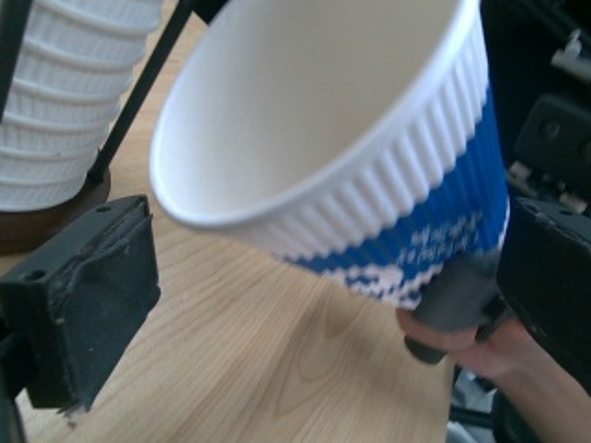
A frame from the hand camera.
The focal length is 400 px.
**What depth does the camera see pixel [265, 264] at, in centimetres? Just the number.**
26.6

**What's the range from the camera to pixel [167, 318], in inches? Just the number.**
7.6

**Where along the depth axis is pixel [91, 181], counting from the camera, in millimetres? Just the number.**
204

